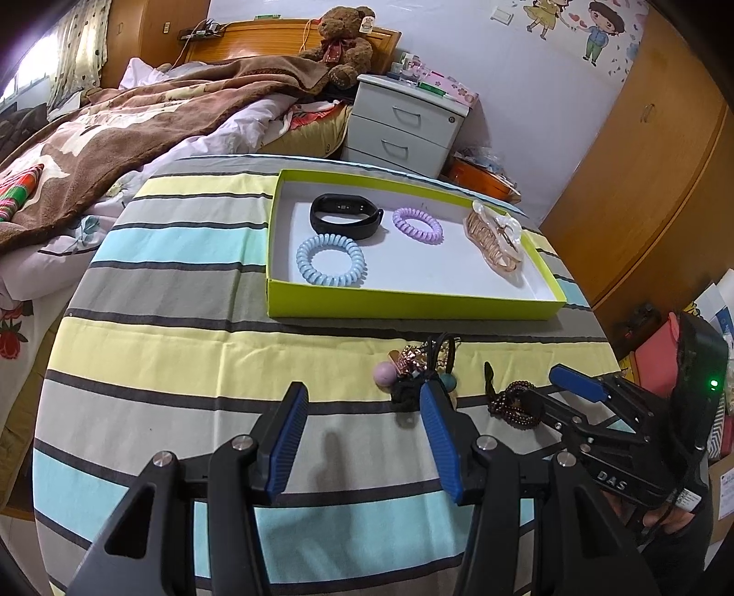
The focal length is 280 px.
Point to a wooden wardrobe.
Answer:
[665, 160]

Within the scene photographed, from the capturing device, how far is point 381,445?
0.475 feet

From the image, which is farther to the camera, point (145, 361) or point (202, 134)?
point (202, 134)

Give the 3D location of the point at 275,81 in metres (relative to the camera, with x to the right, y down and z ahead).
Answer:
(-0.264, -0.706, 0.603)

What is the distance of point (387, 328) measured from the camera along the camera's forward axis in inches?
7.62

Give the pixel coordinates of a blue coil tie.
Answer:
[332,259]

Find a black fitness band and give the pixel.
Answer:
[347, 217]

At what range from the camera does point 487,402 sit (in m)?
0.18

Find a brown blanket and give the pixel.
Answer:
[114, 129]

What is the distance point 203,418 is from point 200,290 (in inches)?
3.50

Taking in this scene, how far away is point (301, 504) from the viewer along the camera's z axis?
0.378 feet

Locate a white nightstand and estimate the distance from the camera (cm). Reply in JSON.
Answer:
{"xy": [408, 124], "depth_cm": 80.1}

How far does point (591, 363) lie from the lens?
236mm

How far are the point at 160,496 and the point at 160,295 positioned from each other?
154 mm

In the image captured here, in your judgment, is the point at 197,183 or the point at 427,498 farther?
the point at 197,183

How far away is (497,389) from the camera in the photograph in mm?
187

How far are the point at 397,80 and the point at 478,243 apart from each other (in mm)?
1013

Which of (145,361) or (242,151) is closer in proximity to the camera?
(145,361)

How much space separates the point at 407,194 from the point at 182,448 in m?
0.29

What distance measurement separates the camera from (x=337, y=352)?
0.566 ft

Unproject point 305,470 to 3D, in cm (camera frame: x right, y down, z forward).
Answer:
(-2.9, 7.9, 12.7)

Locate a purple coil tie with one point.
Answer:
[418, 226]

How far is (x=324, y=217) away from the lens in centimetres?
24.6
